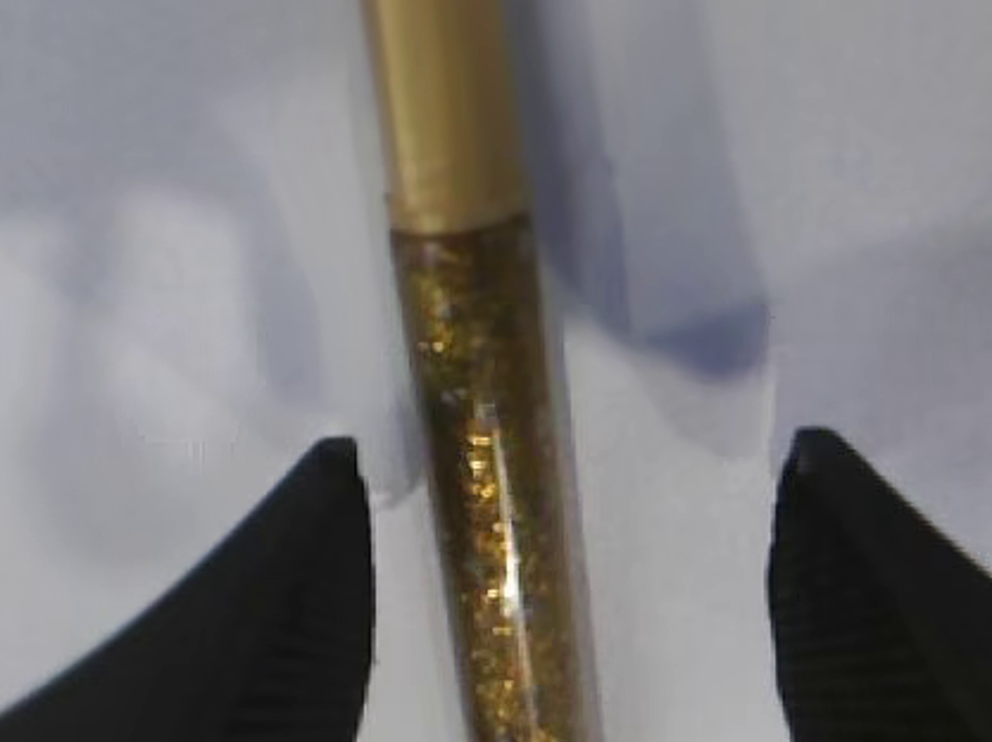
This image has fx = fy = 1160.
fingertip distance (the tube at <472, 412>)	0.5 in
